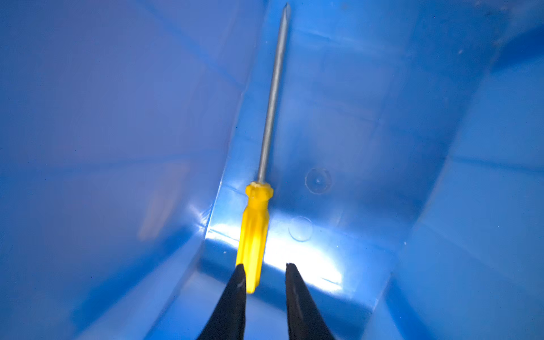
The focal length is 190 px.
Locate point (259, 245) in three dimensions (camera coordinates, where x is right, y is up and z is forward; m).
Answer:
(-0.004, -0.048, 0.121)

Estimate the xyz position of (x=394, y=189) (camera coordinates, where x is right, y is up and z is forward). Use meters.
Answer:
(0.077, -0.014, 0.115)

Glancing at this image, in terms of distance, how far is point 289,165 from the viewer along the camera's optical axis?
12.4 centimetres

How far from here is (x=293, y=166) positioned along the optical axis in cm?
12.4

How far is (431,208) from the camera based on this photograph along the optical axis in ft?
0.356

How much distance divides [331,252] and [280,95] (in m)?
0.101

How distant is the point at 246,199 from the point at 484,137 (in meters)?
0.130

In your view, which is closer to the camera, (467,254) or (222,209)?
(467,254)

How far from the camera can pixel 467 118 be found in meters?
0.103

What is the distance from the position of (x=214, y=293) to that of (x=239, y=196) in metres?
0.067

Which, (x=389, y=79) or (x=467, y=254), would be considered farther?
(x=389, y=79)

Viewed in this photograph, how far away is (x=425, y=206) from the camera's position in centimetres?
11.2

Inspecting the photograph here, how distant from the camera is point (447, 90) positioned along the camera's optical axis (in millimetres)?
104

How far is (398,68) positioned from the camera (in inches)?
4.21

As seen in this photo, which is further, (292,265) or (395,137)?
(395,137)

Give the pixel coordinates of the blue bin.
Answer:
(118, 118)

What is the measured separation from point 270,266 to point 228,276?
0.111 feet

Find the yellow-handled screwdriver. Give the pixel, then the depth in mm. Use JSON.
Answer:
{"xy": [254, 235], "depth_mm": 120}

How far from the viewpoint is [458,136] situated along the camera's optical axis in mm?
105
